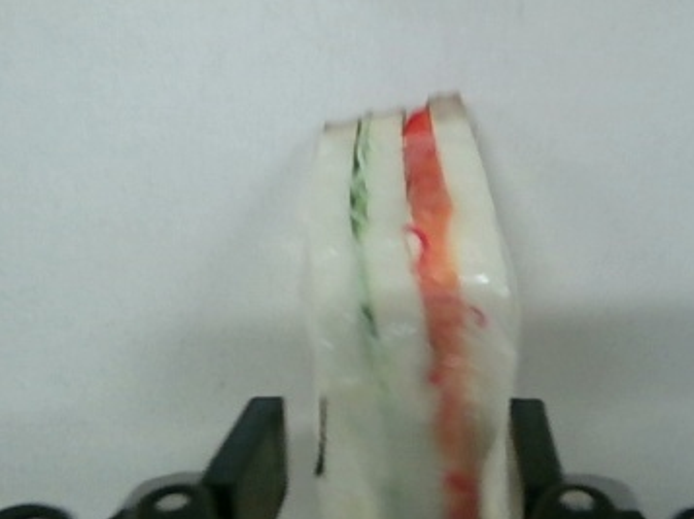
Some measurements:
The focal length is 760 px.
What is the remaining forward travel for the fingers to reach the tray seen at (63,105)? 8.2 centimeters more.
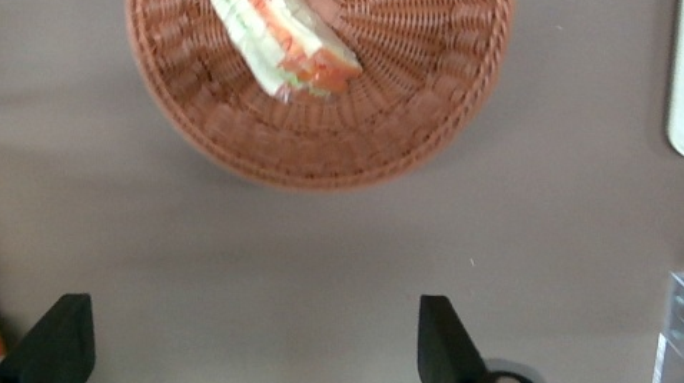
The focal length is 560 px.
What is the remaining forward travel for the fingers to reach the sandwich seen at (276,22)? 22.6 centimeters more.
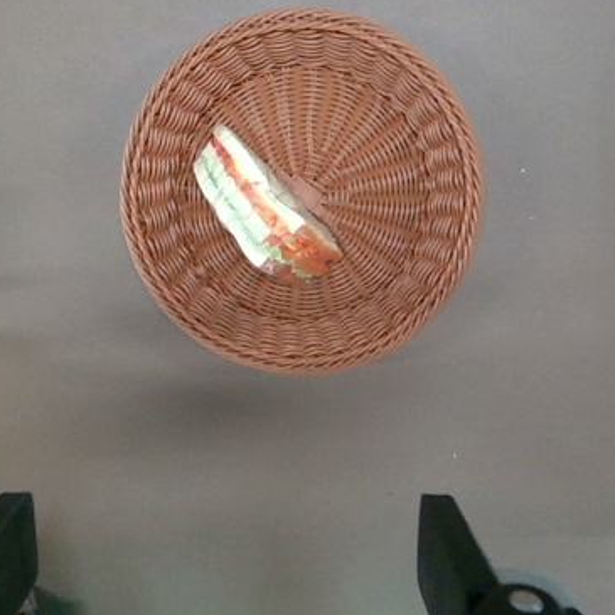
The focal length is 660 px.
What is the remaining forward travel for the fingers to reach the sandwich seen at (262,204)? 33.0 centimeters more.
